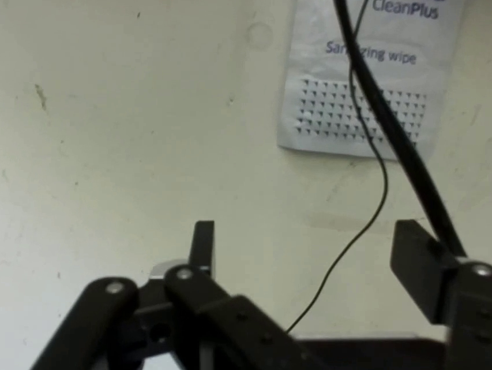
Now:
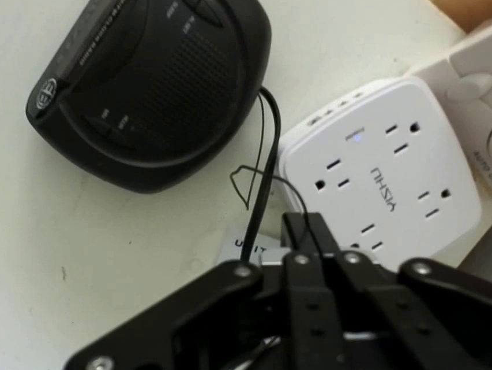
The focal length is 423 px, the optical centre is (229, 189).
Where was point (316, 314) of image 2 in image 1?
on the gripper
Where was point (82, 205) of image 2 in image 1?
out of view
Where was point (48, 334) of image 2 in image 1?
[42, 216]
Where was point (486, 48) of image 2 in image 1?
out of view
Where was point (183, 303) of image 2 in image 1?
on the gripper
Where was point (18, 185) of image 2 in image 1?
out of view
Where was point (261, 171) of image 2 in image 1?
out of view
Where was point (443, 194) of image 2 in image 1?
out of view
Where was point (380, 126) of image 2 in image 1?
out of view
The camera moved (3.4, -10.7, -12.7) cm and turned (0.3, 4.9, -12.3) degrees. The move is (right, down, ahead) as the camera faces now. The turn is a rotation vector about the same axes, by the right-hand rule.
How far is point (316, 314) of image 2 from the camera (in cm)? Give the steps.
Match in image 1: it moves with the camera, so can't triangulate
Depth ≈ 9.5 cm
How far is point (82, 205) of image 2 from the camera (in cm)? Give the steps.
Match in image 1: out of view, so can't triangulate
Depth ≈ 27.7 cm
